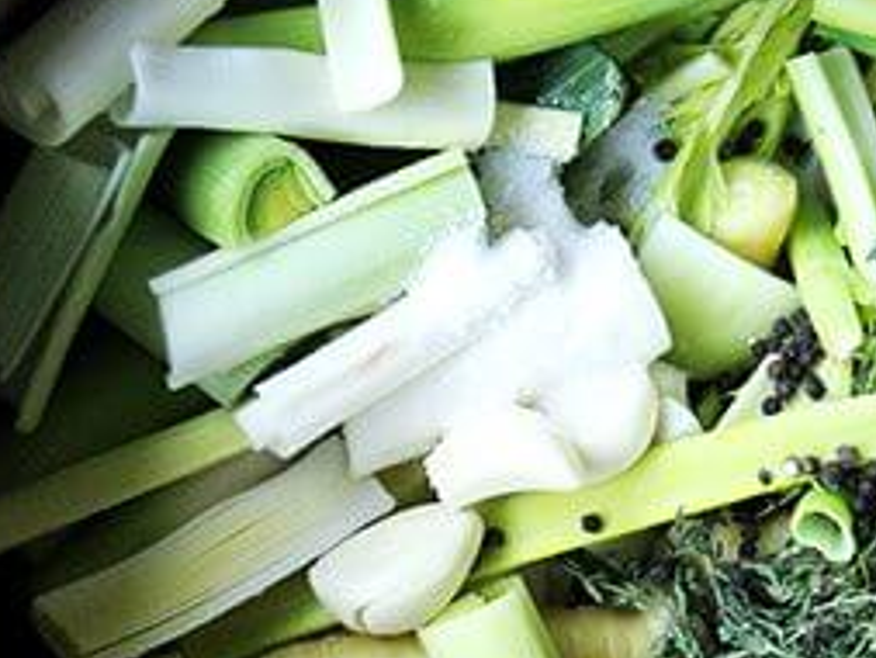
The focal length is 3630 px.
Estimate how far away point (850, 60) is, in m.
0.725
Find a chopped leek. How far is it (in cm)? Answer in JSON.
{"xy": [669, 493], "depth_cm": 69.8}
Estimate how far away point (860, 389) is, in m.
0.701
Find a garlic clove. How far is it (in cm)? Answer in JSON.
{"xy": [399, 569], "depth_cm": 69.3}
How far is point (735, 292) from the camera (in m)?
0.711
